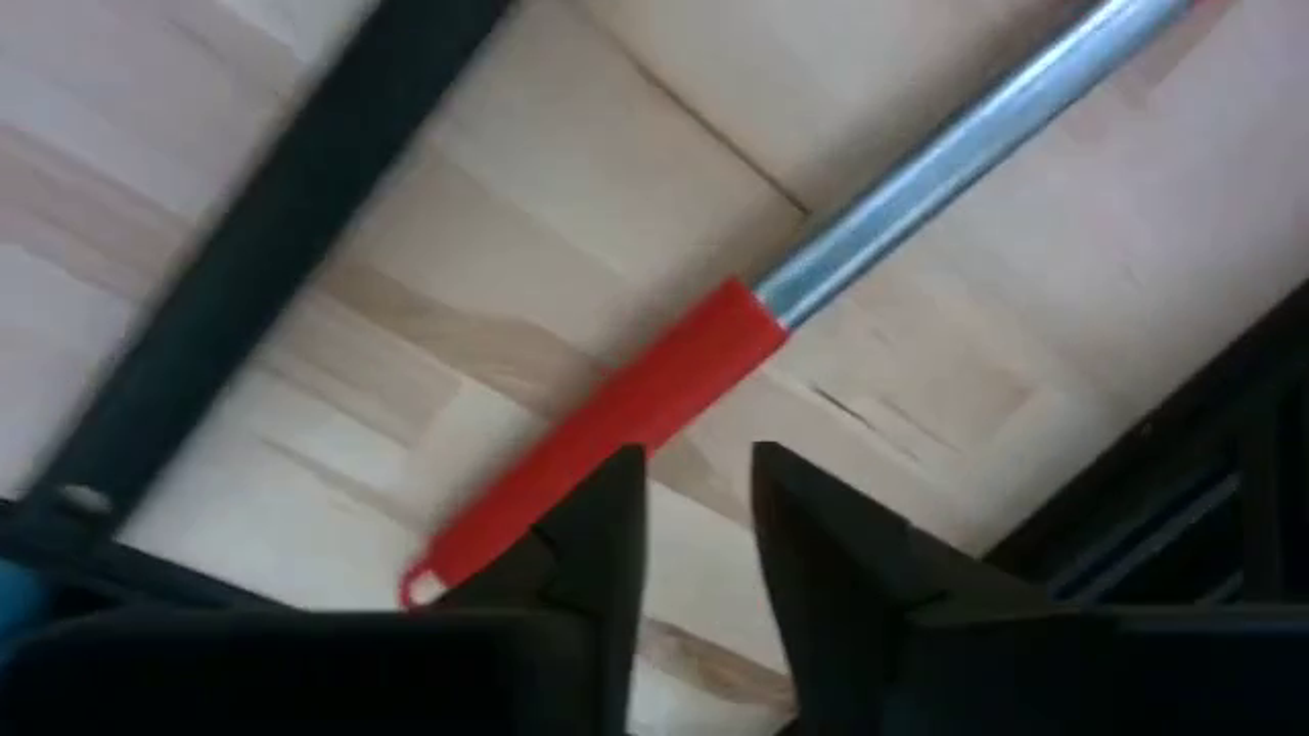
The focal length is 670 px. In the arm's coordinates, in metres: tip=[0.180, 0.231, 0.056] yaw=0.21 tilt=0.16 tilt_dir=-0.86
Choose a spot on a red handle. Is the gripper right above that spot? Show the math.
Red handle: at (725, 338)
Going straight down, the gripper lands at: (676, 319)
Error right in the image ≈ 0.012 m
Error up in the image ≈ -0.003 m
Image right, in the arm's axes = (cos(yaw), sin(yaw)) = (cos(0.21), sin(0.21)) = (0.978, 0.208)
Image up, in the arm's axes = (-sin(yaw), cos(yaw)) = (-0.208, 0.978)
Move = error right × image right + error up × image up = 0.012 × (0.978, 0.208) + (-0.003) × (-0.208, 0.978) = (0.012, 0.000) m
New position = tip + move = (0.180, 0.231) + (0.012, 0.000) = (0.192, 0.231) m
Length of the move = √(0.012² + 0.000²) = 0.012 m
Lined up (within 0.02 m)? 0.012 < 0.02, so yes
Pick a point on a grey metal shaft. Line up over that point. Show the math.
Grey metal shaft: at (870, 217)
Going straight down, the gripper lands at: (676, 319)
Error right in the image ≈ 0.044 m
Error up in the image ≈ 0.024 m
Image right, in the arm's axes = (cos(yaw), sin(yaw)) = (cos(0.21), sin(0.21)) = (0.978, 0.208)
Image up, in the arm's axes = (-sin(yaw), cos(yaw)) = (-0.208, 0.978)
Move = error right × image right + error up × image up = 0.044 × (0.978, 0.208) + 0.024 × (-0.208, 0.978) = (0.038, 0.033) m
New position = tip + move = (0.180, 0.231) + (0.038, 0.033) = (0.218, 0.264) m
Length of the move = √(0.038² + 0.033²) = 0.050 m
Already lined up (within 0.02 m)? 0.050 ≥ 0.02, so no
